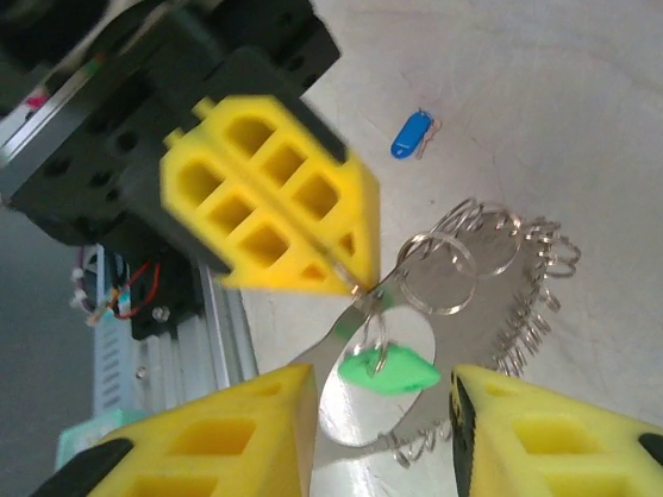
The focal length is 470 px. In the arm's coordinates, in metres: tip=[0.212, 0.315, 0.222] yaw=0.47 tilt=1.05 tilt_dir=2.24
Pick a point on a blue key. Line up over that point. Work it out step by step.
Blue key: at (411, 134)
Where the gripper would land: (507, 463)
Error right in the picture: about -0.042 m
Error up in the picture: about 0.249 m
Picture right, in the arm's axes = (cos(yaw), sin(yaw)) = (cos(0.47), sin(0.47)) = (0.892, 0.453)
Picture up, in the arm's axes = (-sin(yaw), cos(yaw)) = (-0.453, 0.892)
Move = error right * picture right + error up * picture up = -0.042 * (0.892, 0.453) + 0.249 * (-0.453, 0.892) = (-0.150, 0.203) m
Goal = tip + move = (0.212, 0.315) + (-0.150, 0.203) = (0.062, 0.518) m
Distance to move = sqrt((-0.150)^2 + 0.203^2) = 0.252 m
Lined up before the move (within 0.02 m)? 0.252 >= 0.02, so no
